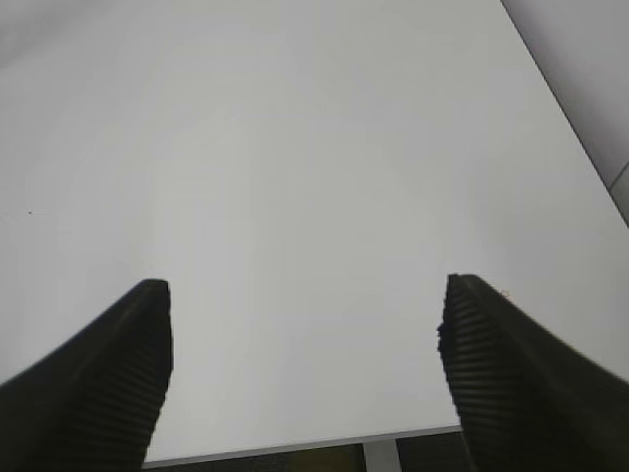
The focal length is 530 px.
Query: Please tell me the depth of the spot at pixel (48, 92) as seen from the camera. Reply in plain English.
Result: The z-distance from the camera to the spot at pixel (48, 92) is 497 millimeters.
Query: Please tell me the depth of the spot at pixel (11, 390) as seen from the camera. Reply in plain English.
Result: The z-distance from the camera to the spot at pixel (11, 390) is 78 millimeters.
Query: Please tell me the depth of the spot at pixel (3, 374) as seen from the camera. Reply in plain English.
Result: The z-distance from the camera to the spot at pixel (3, 374) is 354 millimeters.
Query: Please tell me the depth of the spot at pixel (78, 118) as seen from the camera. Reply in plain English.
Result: The z-distance from the camera to the spot at pixel (78, 118) is 480 millimeters.
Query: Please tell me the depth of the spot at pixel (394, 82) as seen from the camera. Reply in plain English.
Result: The z-distance from the camera to the spot at pixel (394, 82) is 518 millimeters.
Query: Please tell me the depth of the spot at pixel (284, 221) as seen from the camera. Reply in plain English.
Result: The z-distance from the camera to the spot at pixel (284, 221) is 425 millimeters.
